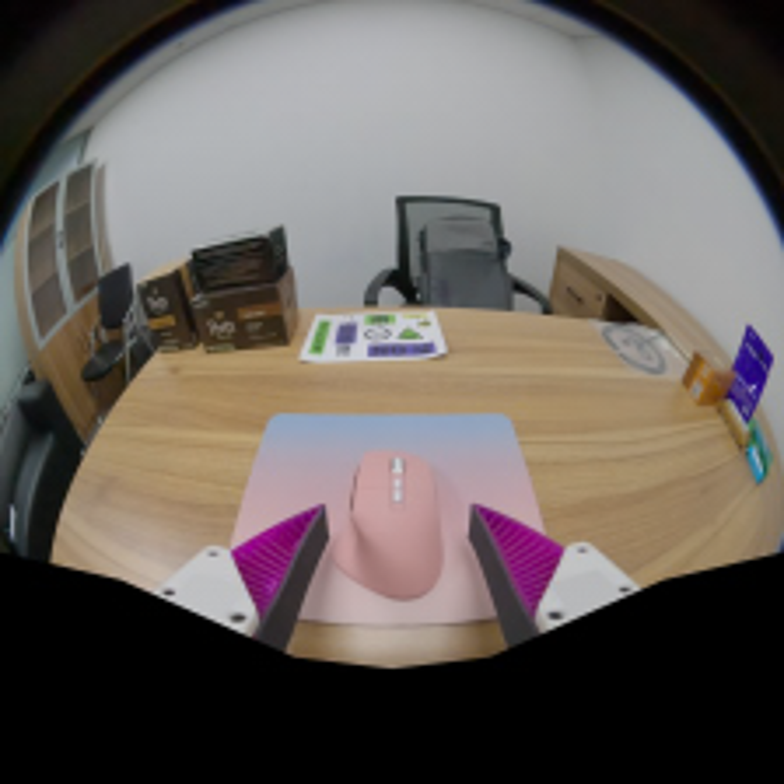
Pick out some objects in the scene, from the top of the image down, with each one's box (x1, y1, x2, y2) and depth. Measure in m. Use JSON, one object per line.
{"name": "black chair", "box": [364, 196, 553, 315], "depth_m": 1.044}
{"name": "wooden cabinet", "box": [550, 248, 654, 326], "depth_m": 0.985}
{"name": "brown cardboard box", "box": [136, 262, 200, 350], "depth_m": 0.375}
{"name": "brown cardboard box", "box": [192, 266, 298, 354], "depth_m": 0.400}
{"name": "printed paper sheet", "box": [301, 312, 448, 364], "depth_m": 0.449}
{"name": "pink and blue mousepad", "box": [231, 413, 542, 626], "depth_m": 0.274}
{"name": "pink computer mouse", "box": [332, 452, 444, 598], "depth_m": 0.183}

